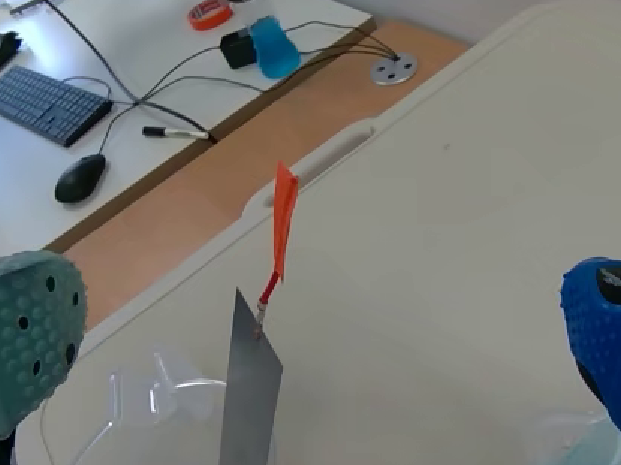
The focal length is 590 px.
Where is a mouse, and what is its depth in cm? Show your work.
Position in the image: (78, 181)
Endpoints: (59, 201), (103, 157)
Size in the image = √((103 − 59)² + (201 − 157)²) = 62 px
Physical size ≈ 9.6 cm
Distance from the camera = focal length × physical size / size in the image = 590 × 9.6 / 62 = 91.4 cm
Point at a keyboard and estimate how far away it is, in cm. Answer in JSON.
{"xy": [38, 102], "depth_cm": 109.3}
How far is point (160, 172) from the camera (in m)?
0.876
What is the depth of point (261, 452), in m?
0.200
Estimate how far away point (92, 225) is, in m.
0.852
